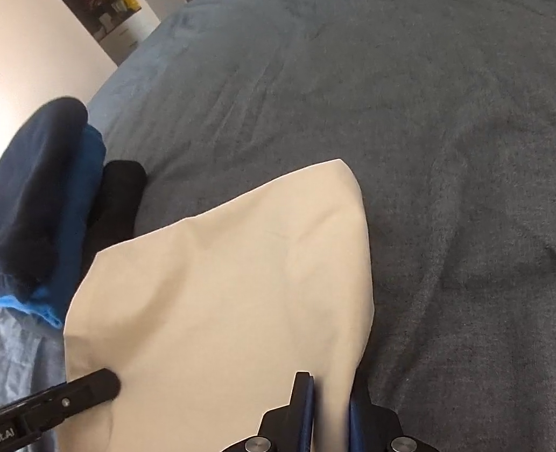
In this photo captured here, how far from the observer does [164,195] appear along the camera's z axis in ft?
1.04

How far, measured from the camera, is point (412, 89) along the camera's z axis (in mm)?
247

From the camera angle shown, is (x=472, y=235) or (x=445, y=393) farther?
(x=472, y=235)

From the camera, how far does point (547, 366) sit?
0.10 metres

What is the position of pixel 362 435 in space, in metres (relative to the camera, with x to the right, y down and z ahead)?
(0.021, 0.053, 0.070)

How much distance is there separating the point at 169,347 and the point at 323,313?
9.3 cm

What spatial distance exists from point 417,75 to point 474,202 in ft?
0.49

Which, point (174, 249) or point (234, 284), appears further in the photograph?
point (174, 249)

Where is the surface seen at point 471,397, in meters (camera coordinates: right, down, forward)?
(0.085, 0.074, 0.114)

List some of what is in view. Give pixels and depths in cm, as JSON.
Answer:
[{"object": "pants", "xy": [226, 308], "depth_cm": 16.1}]

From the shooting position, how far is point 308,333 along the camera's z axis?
126 millimetres

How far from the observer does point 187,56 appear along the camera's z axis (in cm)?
59.5

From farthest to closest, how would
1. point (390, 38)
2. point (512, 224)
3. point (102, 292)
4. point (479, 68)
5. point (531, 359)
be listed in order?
point (390, 38) → point (479, 68) → point (102, 292) → point (512, 224) → point (531, 359)

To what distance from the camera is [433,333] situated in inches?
5.51

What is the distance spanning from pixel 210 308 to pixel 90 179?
19.5cm

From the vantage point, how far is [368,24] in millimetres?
352

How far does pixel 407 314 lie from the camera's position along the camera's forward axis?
0.497 feet

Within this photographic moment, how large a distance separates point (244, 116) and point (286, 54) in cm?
12.3
